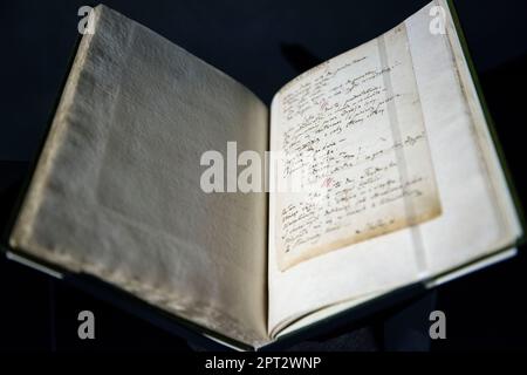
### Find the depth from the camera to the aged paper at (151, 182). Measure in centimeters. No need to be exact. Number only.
80

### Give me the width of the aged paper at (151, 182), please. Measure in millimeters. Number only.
250

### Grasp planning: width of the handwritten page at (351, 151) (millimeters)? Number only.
161

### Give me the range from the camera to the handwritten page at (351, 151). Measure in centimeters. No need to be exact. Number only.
84

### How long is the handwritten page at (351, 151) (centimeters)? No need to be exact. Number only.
23

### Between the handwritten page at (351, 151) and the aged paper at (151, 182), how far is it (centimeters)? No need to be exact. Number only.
19

